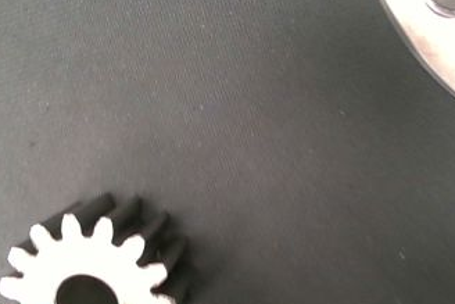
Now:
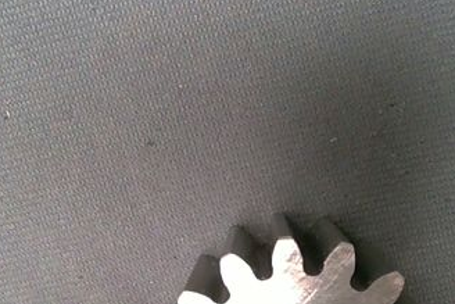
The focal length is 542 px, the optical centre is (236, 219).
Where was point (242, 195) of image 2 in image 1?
[106, 171]
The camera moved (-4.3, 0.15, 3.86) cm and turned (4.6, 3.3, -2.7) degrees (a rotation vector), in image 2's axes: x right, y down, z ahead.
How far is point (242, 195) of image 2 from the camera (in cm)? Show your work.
Same point in image 1: (106, 171)
Lens distortion: small
With the camera's turn undone = (106, 171) rotated by (-4.6, -3.3, 2.7) degrees = (75, 207)
Disparity in x = 75 − 242 = -167 px
Pixels from centre = 75 − 236 = -161 px
Depth = (focal length × move right − pixels from centre × move ahead) / disparity = (542 × (-4.3) − (-161) × 3.86) / (-167) = (-2330.6 − (-621.46)) / (-167) = -1709.14 / (-167) = 10.2 cm
